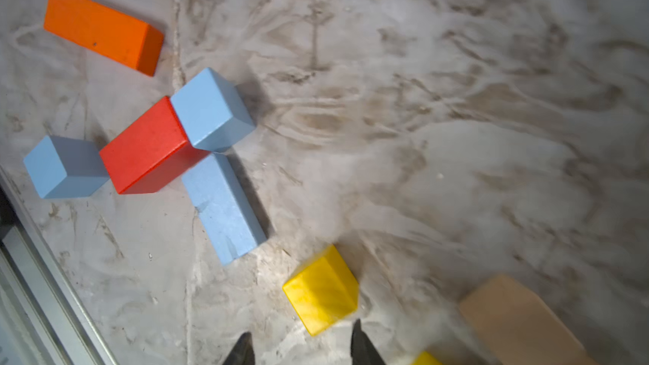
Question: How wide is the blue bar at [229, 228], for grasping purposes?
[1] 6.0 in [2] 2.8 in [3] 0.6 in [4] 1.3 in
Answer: 4

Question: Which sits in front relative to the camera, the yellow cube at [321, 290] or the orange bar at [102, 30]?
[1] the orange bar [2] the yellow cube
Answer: 2

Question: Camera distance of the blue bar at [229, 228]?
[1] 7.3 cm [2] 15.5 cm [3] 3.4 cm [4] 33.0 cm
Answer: 2

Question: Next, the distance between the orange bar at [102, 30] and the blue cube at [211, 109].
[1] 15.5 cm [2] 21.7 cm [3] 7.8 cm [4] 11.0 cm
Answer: 4

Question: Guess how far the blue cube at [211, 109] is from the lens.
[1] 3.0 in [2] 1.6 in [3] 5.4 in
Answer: 3

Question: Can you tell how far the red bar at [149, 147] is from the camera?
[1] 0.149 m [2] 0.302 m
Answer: 1

